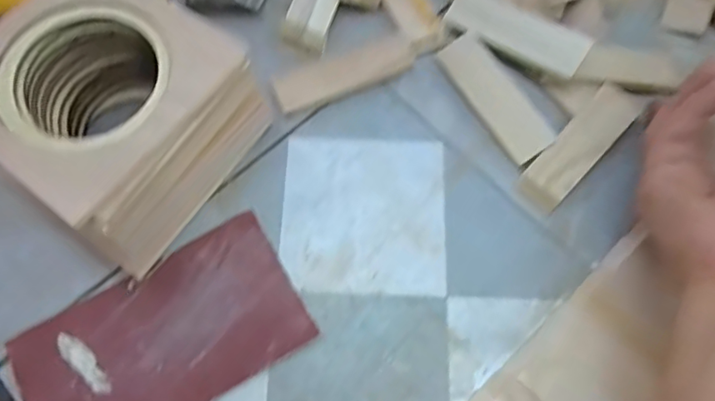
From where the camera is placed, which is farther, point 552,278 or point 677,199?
point 552,278

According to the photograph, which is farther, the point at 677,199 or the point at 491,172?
the point at 491,172

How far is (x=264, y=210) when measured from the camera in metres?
0.354

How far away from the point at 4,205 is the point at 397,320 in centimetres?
25.3

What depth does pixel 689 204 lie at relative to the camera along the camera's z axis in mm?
278

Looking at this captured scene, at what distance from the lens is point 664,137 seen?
0.984 ft

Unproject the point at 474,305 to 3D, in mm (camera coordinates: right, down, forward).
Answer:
(71, 64, 333)

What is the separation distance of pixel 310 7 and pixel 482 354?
0.258 meters

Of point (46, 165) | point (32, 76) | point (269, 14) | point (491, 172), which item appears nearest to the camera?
point (46, 165)

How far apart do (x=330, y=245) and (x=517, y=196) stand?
0.125 m

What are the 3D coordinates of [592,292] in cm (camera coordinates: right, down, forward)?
(14.0, 5.5, 32.9)

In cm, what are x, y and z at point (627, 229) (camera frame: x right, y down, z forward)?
(17.1, 1.8, 34.8)

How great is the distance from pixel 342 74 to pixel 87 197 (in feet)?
0.630

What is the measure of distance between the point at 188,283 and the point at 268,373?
0.073m

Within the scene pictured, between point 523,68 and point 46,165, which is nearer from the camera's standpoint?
point 46,165

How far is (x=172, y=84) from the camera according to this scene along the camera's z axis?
29.3 cm

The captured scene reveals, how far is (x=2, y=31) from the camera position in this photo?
0.978 ft

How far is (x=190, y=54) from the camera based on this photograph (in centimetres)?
30.8

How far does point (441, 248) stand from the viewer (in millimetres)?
345

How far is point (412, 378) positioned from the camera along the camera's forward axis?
1.047 feet

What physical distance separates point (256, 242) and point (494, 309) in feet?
0.500

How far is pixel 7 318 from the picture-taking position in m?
0.327

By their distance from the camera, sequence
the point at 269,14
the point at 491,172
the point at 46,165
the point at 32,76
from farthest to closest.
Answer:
the point at 269,14 → the point at 491,172 → the point at 32,76 → the point at 46,165
